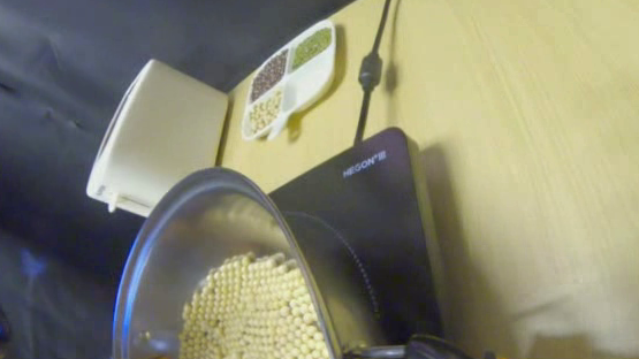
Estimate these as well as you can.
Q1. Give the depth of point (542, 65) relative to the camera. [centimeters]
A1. ~22.5 centimeters

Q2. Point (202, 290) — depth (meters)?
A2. ~0.258 meters

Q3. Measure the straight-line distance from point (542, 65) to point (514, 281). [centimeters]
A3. ~18.1 centimeters

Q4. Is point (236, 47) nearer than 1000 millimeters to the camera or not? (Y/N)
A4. Y

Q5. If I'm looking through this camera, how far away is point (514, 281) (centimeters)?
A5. ~18.2 centimeters

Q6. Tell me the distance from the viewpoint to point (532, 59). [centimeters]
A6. ~23.4 centimeters

